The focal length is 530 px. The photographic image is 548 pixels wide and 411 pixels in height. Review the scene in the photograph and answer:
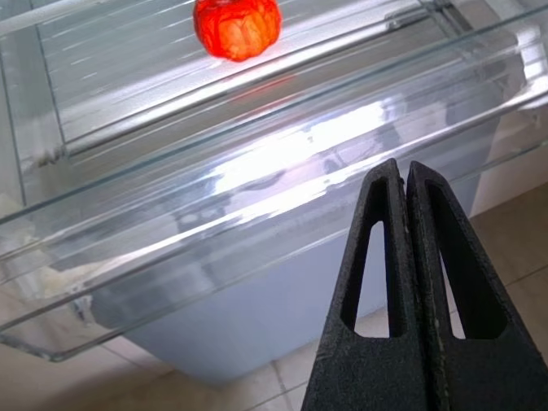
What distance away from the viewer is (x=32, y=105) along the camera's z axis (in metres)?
0.519

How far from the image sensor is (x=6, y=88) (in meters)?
0.496

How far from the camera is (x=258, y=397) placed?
115.6 centimetres

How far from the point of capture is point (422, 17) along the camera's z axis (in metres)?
0.595

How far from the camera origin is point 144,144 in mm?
576

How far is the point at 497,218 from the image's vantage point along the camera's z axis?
49.64 inches

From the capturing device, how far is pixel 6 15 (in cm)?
48.9
